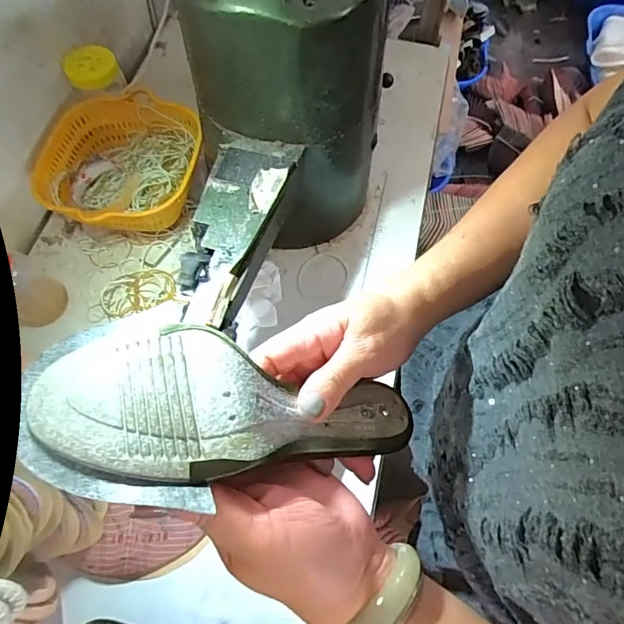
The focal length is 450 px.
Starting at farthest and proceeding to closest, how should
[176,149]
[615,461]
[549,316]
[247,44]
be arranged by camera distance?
[176,149] → [247,44] → [549,316] → [615,461]

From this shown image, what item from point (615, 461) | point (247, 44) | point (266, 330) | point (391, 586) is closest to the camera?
point (615, 461)

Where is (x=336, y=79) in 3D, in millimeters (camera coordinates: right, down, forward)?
(22, -214, 417)

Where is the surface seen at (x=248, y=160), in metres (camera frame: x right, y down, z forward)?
(-0.065, -0.157, 0.469)

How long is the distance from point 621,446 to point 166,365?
19.7 centimetres

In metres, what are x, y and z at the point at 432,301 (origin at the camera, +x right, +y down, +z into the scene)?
(0.081, -0.007, 0.306)

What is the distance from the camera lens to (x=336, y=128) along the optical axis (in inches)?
18.60

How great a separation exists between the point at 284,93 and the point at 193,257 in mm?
176

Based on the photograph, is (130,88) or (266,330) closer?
(266,330)

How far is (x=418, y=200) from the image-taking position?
68.3cm

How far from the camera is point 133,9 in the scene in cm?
77.8

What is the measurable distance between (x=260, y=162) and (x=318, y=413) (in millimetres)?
305

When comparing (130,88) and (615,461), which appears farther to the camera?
(130,88)

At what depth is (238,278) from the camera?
0.420m

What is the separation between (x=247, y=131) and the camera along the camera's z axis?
473 mm

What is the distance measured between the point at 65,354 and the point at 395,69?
741 mm

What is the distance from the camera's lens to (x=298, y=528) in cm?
20.8

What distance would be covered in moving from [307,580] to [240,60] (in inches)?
15.87

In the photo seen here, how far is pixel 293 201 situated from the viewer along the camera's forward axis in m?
0.567

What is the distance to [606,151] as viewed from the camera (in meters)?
0.184

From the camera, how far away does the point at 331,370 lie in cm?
27.0

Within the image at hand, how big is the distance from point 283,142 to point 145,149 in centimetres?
26.1

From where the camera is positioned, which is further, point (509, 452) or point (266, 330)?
point (266, 330)
